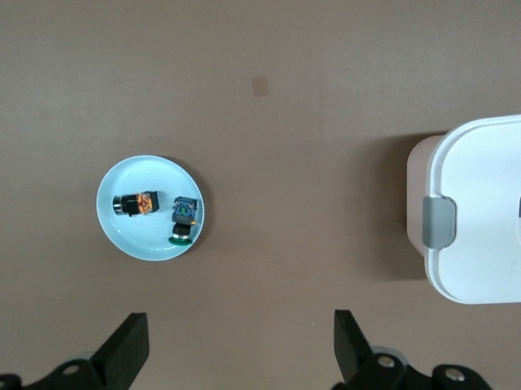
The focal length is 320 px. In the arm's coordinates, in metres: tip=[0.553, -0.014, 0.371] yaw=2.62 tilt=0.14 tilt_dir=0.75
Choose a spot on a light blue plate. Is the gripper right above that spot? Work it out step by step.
Light blue plate: at (146, 245)
Going straight down, the gripper lands at: (266, 184)
Offset right in the picture: about -0.216 m
Offset up in the picture: about -0.108 m
Picture right, in the arm's axes = (cos(yaw), sin(yaw)) = (cos(2.62), sin(2.62)) = (-0.867, 0.498)
Picture up, in the arm's axes = (-sin(yaw), cos(yaw)) = (-0.498, -0.867)
Move = offset right * picture right + offset up * picture up = -0.216 * (-0.867, 0.498) + (-0.108) * (-0.498, -0.867) = (0.241, -0.014) m
New position = tip + move = (0.553, -0.014) + (0.241, -0.014) = (0.794, -0.028) m
Distance to move = sqrt(0.241^2 + (-0.014)^2) = 0.241 m
Lined up (within 0.02 m)? 0.241 >= 0.02, so no
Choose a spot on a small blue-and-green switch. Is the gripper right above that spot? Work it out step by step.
Small blue-and-green switch: at (186, 216)
Going straight down, the gripper lands at: (266, 184)
Offset right in the picture: about -0.131 m
Offset up in the picture: about -0.047 m
Picture right, in the arm's axes = (cos(yaw), sin(yaw)) = (cos(2.62), sin(2.62)) = (-0.867, 0.498)
Picture up, in the arm's axes = (-sin(yaw), cos(yaw)) = (-0.498, -0.867)
Move = offset right * picture right + offset up * picture up = -0.131 * (-0.867, 0.498) + (-0.047) * (-0.498, -0.867) = (0.137, -0.024) m
New position = tip + move = (0.553, -0.014) + (0.137, -0.024) = (0.690, -0.038) m
Distance to move = sqrt(0.137^2 + (-0.024)^2) = 0.139 m
Lined up (within 0.02 m)? 0.139 >= 0.02, so no
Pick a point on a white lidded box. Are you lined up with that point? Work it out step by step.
White lidded box: at (480, 211)
Going straight down, the gripper lands at: (266, 184)
Offset right in the picture: about 0.263 m
Offset up in the picture: about -0.008 m
Picture right, in the arm's axes = (cos(yaw), sin(yaw)) = (cos(2.62), sin(2.62)) = (-0.867, 0.498)
Picture up, in the arm's axes = (-sin(yaw), cos(yaw)) = (-0.498, -0.867)
Move = offset right * picture right + offset up * picture up = 0.263 * (-0.867, 0.498) + (-0.008) * (-0.498, -0.867) = (-0.224, 0.138) m
New position = tip + move = (0.553, -0.014) + (-0.224, 0.138) = (0.329, 0.124) m
Distance to move = sqrt((-0.224)^2 + 0.138^2) = 0.263 m
Lined up (within 0.02 m)? 0.263 >= 0.02, so no
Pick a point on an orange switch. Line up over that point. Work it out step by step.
Orange switch: at (134, 203)
Going straight down, the gripper lands at: (266, 184)
Offset right in the picture: about -0.215 m
Offset up in the picture: about -0.023 m
Picture right, in the arm's axes = (cos(yaw), sin(yaw)) = (cos(2.62), sin(2.62)) = (-0.867, 0.498)
Picture up, in the arm's axes = (-sin(yaw), cos(yaw)) = (-0.498, -0.867)
Move = offset right * picture right + offset up * picture up = -0.215 * (-0.867, 0.498) + (-0.023) * (-0.498, -0.867) = (0.198, -0.087) m
New position = tip + move = (0.553, -0.014) + (0.198, -0.087) = (0.751, -0.101) m
Distance to move = sqrt(0.198^2 + (-0.087)^2) = 0.216 m
Lined up before the move (within 0.02 m)? 0.216 >= 0.02, so no
